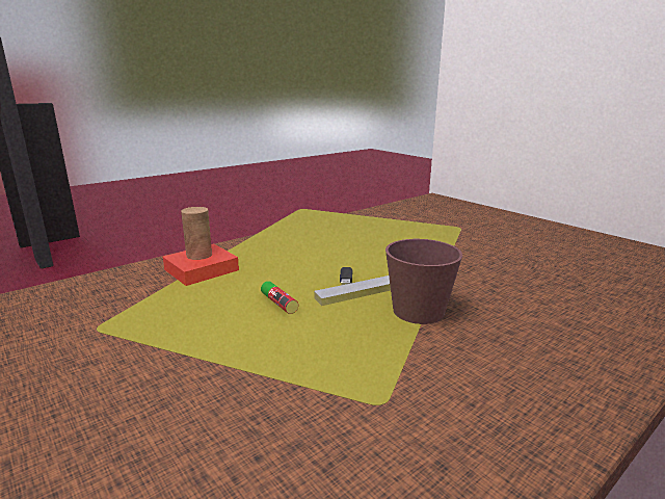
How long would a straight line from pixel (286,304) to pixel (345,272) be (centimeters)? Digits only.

12.8

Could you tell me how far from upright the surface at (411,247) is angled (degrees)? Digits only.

10

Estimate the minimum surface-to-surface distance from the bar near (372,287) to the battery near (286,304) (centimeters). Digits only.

3.1

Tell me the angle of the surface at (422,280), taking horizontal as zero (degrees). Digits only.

80

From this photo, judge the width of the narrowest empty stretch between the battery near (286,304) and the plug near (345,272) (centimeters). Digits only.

8.3

